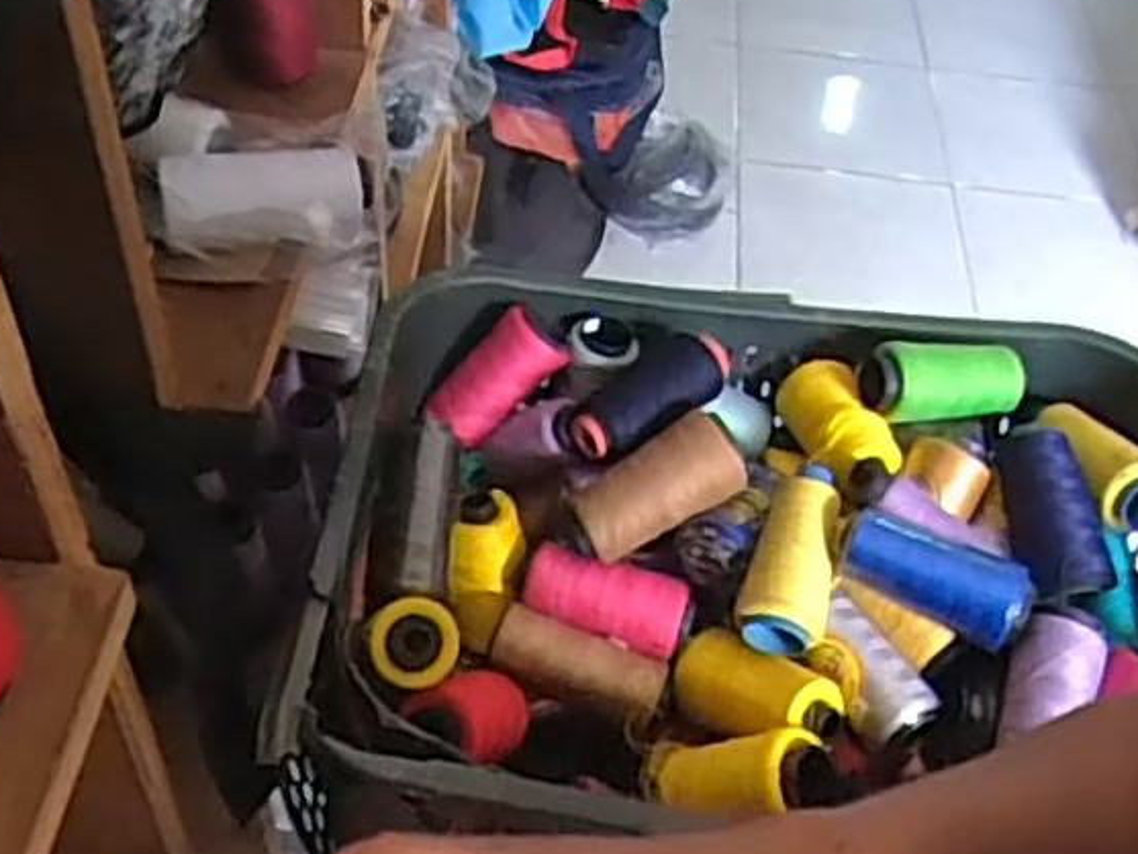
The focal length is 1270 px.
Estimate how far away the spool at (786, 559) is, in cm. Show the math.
Edges: (819, 464), (770, 654)
Physical span ≈ 12.1 cm
Apparent span = √((819 − 770)² + (654 − 464)²) = 196 px
Depth = focal length × physical span / apparent span = 1270 × 12.1 / 196 = 78.4 cm
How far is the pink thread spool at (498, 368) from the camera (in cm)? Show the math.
Edges: (546, 332), (452, 434)
Physical span ≈ 9.8 cm
Apparent span = √((546 − 452)² + (434 − 332)²) = 139 px
Depth = focal length × physical span / apparent span = 1270 × 9.8 / 139 = 89.5 cm
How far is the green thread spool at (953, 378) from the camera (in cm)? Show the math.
Edges: (860, 382), (1027, 382)
Physical span ≈ 11.6 cm
Apparent span = 1027 − 860 = 167 px
Depth = focal length × physical span / apparent span = 1270 × 11.6 / 167 = 88.2 cm
